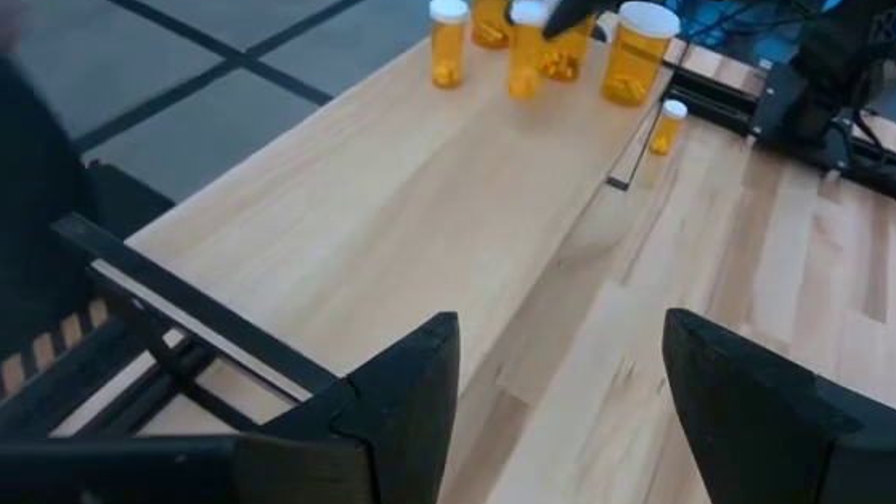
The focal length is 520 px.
Gripper needs to go left or right to reach the white cap at [649, 20]? Answer in a sentence.
I'm going with right.
What's the distance to the white cap at [649, 20] from the camera position in centimeters? Tell me briefly.
Roughly 37.8 centimeters.
Which way in the onboard image, up or down, gets the tool pointing at the white cap at [649, 20]? Answer in a sentence.
The gripper should go up.
